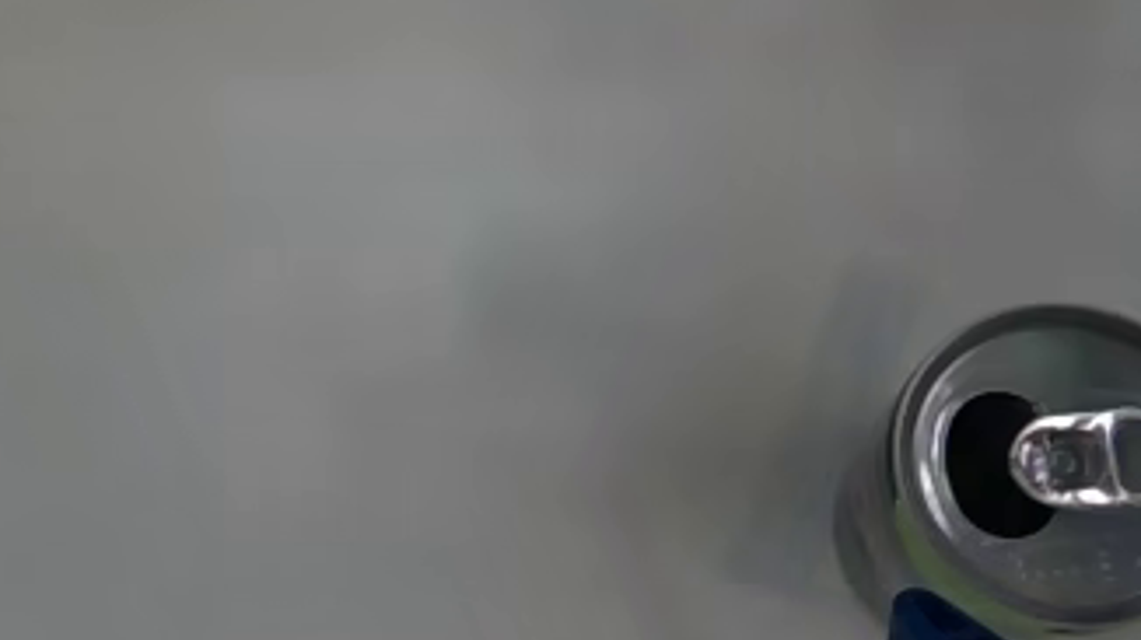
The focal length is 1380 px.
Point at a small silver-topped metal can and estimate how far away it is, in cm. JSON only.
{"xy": [1020, 470], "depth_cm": 22.1}
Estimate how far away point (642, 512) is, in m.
0.33
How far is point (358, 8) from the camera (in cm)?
38.7
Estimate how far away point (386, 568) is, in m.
0.34
